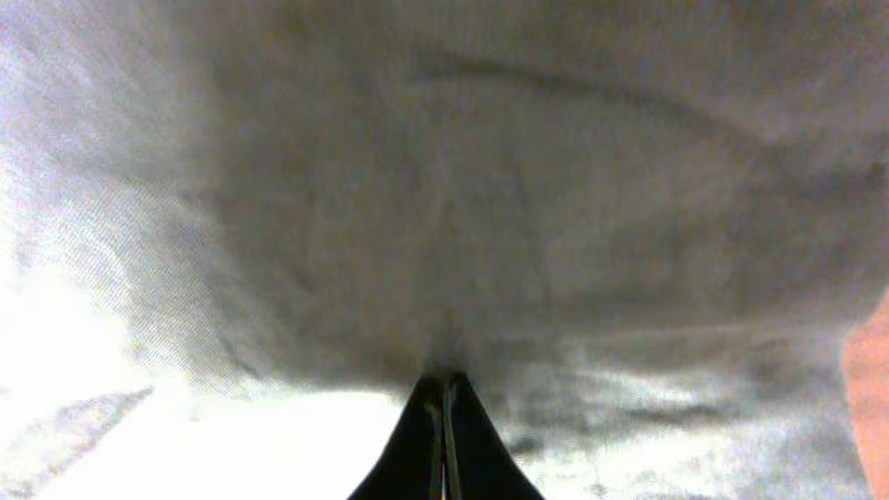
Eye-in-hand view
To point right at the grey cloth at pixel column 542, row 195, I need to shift 0.7 inches right and 1.9 inches up.
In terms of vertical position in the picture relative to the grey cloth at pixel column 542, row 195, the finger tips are further down.
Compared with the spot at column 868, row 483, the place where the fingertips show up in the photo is higher.
